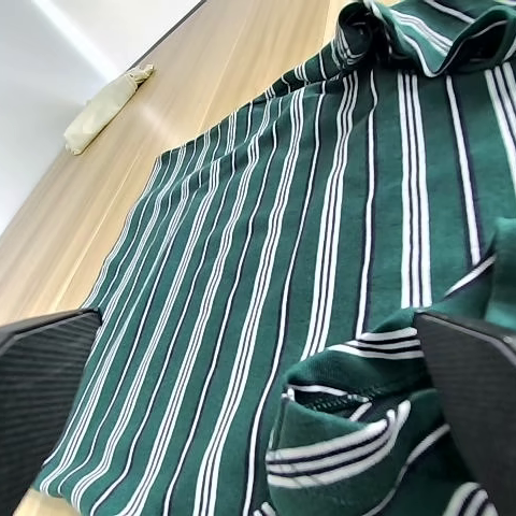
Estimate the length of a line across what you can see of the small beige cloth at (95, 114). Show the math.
Physical size ≈ 20.4 cm
Opposite edges: (65, 147), (138, 68)
Apparent size = √((138 - 65)² + (147 - 68)²) = 108 px
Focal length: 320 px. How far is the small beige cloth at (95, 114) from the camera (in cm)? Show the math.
Distance = focal length · physical size / apparent size = 320 · 20.4 / 108 = 60.4 cm
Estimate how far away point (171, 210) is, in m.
0.289
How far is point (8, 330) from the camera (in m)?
0.063
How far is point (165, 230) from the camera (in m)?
0.276
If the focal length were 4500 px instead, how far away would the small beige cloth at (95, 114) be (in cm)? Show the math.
Distance = focal length · physical size / apparent size = 4500 · 20.4 / 108 = 850.0 cm
